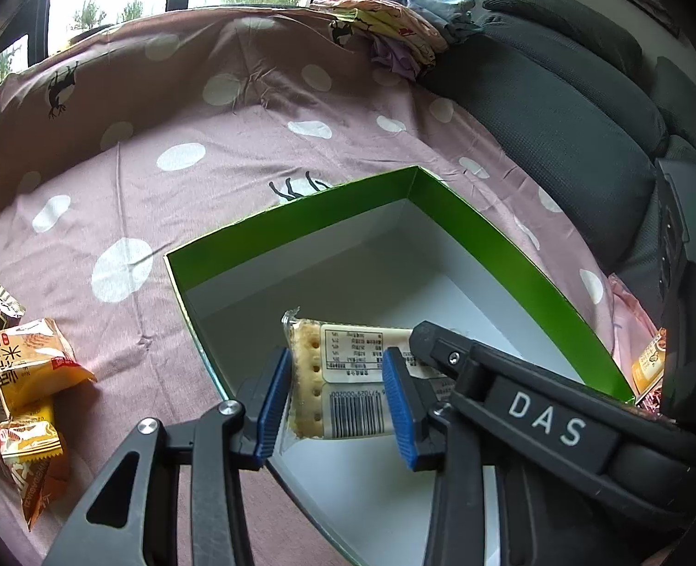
Input: Checking: how far is the point at (431, 83) from my camera right now (millimetres)? Roughly is fine. Tell me briefly.
Output: The range from the camera to the point at (431, 83) is 578 millimetres.
Input: Checking: how far is the point at (452, 83) from my camera right now (millimetres)? Roughly is fine. Tell me briefly.
Output: The range from the camera to the point at (452, 83) is 552 millimetres.
Input: Checking: how far is the point at (360, 344) from my camera right now (millimetres)? Roughly is fine. Tell me briefly.
Output: The range from the camera to the point at (360, 344) is 126 millimetres.
Input: Checking: how far is the point at (173, 418) from my camera right now (millimetres)? Roughly is fine. Tell me briefly.
Output: The range from the camera to the point at (173, 418) is 136 millimetres.
Input: Checking: how far is the point at (412, 312) from my camera right now (millimetres)? Roughly is fine. Tell me briefly.
Output: The range from the camera to the point at (412, 312) is 220 millimetres.
Input: Checking: how far is the point at (383, 456) from my camera right now (millimetres)? Roughly is fine. Tell me briefly.
Output: The range from the camera to the point at (383, 456) is 149 millimetres.
Input: If I'm looking through this camera, how far away is the point at (425, 262) (millimetres)? Roughly is fine. Tell me briefly.
Output: The depth of the point at (425, 262) is 248 millimetres.
Input: Any idea how far the point at (173, 418) is from the point at (431, 83) (millimetres)? Roughly is fine. Tell me briefly.
Output: Straight-line distance, the point at (173, 418) to the point at (431, 83): 816 millimetres.
